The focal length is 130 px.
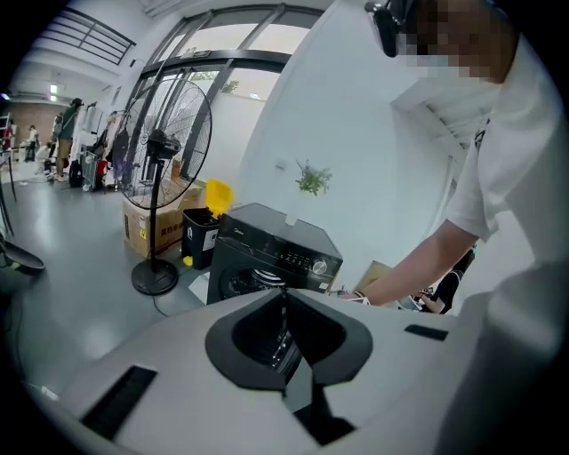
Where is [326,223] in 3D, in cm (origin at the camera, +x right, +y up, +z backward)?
(40.4, 2.2, -123.1)

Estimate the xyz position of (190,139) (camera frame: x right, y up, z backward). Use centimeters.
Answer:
(-123.8, 114.7, -140.2)

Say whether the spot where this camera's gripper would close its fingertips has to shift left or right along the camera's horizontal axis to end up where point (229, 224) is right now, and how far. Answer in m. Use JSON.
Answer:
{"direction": "left", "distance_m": 0.244}

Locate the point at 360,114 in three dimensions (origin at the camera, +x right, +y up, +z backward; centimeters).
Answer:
(72.0, 105.0, -94.3)

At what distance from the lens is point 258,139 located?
3.684ft

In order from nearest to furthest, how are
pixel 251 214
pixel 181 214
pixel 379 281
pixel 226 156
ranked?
pixel 379 281, pixel 251 214, pixel 181 214, pixel 226 156

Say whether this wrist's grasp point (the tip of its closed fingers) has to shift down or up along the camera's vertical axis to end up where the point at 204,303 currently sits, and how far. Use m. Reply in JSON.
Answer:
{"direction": "down", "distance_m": 0.562}

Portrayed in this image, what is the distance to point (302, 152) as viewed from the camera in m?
1.109

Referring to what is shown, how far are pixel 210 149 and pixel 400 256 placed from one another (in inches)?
103.79

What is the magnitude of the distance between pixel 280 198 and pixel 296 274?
2.666ft

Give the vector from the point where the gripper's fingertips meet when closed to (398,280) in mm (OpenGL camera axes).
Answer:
(262, -75, -137)

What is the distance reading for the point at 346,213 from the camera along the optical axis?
3.895ft

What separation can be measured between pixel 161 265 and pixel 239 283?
883 mm

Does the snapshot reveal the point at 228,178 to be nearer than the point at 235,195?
No

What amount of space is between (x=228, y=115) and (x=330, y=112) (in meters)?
1.187

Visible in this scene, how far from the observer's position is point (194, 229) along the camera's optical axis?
3.393ft

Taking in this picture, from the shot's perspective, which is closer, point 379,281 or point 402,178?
point 379,281

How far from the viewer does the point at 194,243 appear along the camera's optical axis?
1082 mm

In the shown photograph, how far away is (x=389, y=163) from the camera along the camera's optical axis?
1.017 meters

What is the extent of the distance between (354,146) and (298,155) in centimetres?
52.0

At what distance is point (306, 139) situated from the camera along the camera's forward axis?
3.538ft

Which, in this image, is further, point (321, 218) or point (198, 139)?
point (198, 139)

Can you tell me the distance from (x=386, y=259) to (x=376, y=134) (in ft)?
4.273

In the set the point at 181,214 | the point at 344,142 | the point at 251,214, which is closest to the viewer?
the point at 251,214

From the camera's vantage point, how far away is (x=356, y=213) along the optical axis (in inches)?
46.33

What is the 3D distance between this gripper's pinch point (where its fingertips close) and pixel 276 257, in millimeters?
463

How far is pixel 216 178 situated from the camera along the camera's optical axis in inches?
58.77
